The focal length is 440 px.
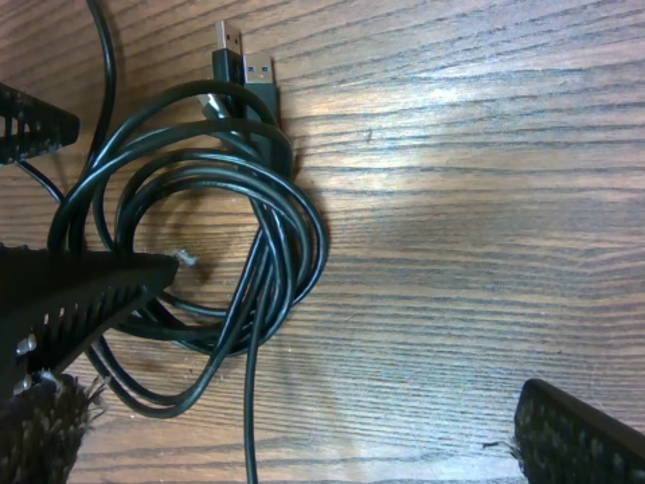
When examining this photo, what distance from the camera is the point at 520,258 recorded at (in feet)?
0.571

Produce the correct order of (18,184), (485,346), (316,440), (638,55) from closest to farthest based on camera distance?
(638,55)
(485,346)
(316,440)
(18,184)

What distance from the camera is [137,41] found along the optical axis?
8.03 inches

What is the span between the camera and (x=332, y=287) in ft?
0.650

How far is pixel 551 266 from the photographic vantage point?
0.171 meters

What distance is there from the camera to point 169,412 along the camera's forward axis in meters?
0.207

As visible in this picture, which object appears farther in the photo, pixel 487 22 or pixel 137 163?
pixel 137 163

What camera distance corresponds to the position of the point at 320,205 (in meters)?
0.193

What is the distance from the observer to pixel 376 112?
180mm

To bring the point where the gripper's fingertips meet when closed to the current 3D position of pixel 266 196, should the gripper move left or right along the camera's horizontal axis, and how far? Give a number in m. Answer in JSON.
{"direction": "left", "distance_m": 0.019}

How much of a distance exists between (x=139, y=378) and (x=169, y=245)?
0.268 ft

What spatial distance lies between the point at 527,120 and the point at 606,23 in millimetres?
39

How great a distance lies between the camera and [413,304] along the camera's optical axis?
0.189 metres

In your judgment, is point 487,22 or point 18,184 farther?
point 18,184

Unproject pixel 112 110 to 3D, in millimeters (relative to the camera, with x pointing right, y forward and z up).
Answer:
(-104, 210, 65)

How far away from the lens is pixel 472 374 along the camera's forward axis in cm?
18.7

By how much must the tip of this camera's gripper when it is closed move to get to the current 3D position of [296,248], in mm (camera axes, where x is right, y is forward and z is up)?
(-8, 98, 32)

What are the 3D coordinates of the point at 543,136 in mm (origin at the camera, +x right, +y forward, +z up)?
(82, 164, 39)

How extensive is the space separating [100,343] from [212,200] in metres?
0.090

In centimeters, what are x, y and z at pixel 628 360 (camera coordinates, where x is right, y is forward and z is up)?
(11.7, 17.0, -4.5)

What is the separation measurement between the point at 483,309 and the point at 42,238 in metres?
0.237

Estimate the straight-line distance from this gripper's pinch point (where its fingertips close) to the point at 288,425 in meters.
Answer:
0.136

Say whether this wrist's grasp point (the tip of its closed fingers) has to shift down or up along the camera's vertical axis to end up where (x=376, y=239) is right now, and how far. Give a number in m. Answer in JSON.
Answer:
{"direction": "up", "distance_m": 0.035}

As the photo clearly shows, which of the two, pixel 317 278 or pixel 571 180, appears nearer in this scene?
pixel 571 180

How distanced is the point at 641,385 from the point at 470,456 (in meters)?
0.073

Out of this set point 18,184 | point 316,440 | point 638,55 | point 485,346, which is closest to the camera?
point 638,55

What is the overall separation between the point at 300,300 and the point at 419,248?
0.058 metres
